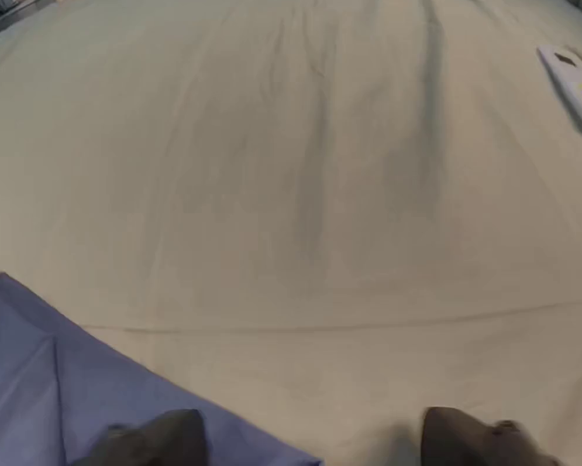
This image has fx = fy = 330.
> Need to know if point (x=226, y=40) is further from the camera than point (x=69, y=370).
yes
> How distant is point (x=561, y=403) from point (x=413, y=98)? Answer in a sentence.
As the crow flies, point (x=413, y=98) to point (x=561, y=403) is 18.3 cm.
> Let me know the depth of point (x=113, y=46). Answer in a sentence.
The camera sees point (x=113, y=46) at a depth of 28.1 cm.
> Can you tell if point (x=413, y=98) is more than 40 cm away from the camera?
no
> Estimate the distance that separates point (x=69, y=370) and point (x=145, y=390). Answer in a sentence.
Taking depth into account, point (x=69, y=370) and point (x=145, y=390) are 4.4 cm apart.
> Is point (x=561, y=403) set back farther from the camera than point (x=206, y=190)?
no
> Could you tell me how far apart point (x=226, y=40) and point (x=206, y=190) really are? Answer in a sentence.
The distance from point (x=226, y=40) to point (x=206, y=190) is 17.0 cm.
